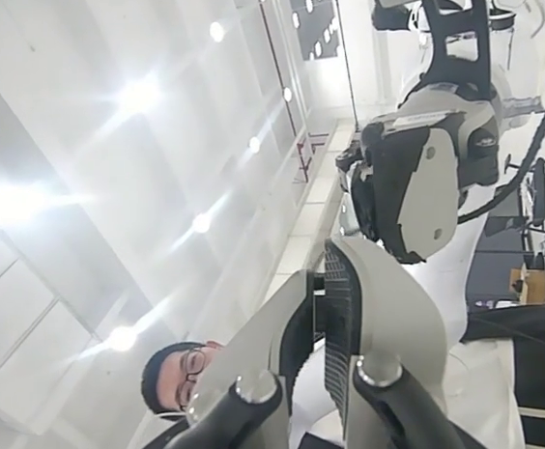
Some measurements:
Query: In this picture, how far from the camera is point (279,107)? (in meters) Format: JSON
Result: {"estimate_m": 6.642}
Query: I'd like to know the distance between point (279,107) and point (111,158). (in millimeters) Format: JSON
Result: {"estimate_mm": 3191}
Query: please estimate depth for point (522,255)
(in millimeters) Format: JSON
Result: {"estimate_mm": 3870}
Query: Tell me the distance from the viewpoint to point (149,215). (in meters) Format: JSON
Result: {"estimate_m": 4.417}
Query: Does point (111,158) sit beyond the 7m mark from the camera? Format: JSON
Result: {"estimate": false}
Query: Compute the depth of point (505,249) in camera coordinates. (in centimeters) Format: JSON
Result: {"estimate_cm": 394.7}
